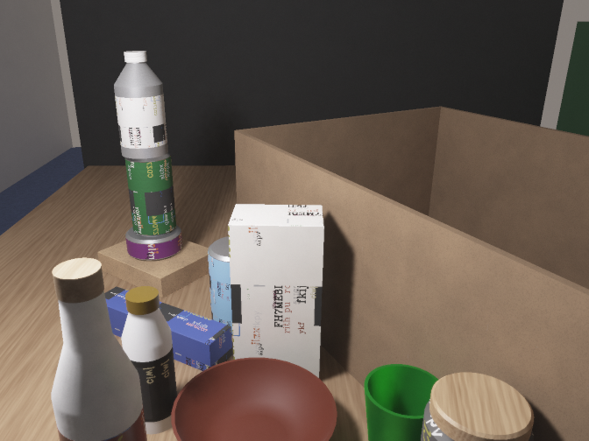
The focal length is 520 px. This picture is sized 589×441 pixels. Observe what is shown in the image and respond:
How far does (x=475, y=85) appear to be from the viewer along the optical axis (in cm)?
131.7

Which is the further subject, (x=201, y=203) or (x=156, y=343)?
(x=201, y=203)

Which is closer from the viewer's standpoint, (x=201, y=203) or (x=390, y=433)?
(x=390, y=433)

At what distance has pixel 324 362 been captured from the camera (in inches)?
24.16

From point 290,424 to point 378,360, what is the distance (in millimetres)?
109

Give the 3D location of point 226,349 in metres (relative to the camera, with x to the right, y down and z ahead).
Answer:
(-0.079, 0.151, 0.607)

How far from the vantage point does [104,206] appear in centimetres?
108.9

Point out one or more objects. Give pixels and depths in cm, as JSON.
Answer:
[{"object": "can", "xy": [153, 245], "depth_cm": 76.4}, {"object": "box", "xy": [277, 282], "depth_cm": 53.4}]

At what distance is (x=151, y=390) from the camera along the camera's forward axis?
484mm

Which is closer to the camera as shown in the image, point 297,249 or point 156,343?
point 156,343

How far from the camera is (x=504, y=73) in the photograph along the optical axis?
51.50 inches

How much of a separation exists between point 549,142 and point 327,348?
0.442m

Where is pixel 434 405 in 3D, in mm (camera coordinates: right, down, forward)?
(95, 127, 365)

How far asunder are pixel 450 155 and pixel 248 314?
54.8 centimetres

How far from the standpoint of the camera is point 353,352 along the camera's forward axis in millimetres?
581

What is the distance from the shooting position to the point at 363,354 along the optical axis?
56.4cm

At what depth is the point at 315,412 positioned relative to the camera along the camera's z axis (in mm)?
509

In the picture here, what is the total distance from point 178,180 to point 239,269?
775mm
